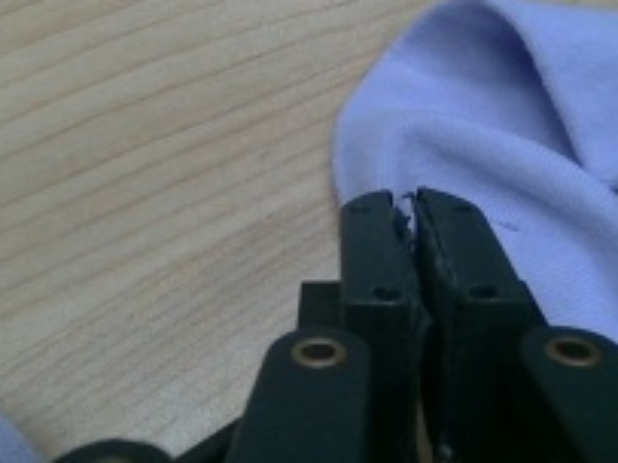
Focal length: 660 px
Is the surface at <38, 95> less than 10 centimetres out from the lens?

No

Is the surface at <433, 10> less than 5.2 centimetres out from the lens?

No

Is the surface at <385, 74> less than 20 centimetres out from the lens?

Yes

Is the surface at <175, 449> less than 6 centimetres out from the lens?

No

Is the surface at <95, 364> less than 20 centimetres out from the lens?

Yes

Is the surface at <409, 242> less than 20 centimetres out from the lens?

Yes

